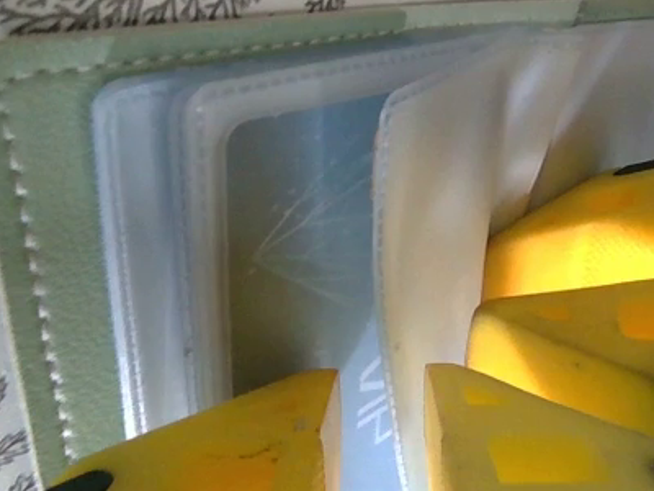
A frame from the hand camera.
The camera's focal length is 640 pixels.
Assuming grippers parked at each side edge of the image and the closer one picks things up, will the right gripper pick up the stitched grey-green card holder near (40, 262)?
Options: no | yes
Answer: no
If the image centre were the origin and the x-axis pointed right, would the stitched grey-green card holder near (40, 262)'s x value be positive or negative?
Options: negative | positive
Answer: negative
